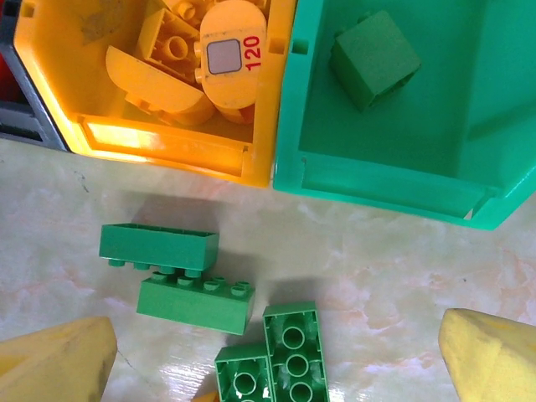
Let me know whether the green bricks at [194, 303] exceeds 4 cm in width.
No.
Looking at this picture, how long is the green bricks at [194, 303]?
About 6.6 cm.
